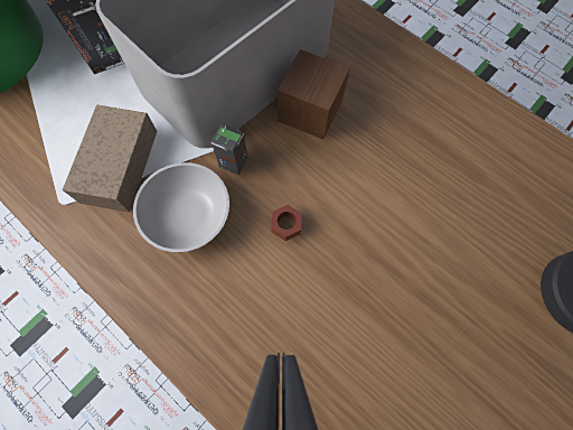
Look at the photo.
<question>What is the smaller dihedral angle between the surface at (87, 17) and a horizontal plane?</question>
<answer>90 degrees</answer>
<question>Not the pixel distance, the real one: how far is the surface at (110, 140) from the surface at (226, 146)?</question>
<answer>5.1 inches</answer>
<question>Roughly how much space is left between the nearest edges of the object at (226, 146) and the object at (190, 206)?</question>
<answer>0.7 inches</answer>
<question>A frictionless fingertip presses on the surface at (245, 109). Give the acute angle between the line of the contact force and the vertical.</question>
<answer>90 degrees</answer>
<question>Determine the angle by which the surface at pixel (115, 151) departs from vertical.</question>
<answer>90 degrees</answer>
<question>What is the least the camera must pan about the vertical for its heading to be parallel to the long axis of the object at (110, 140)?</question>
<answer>8 degrees</answer>
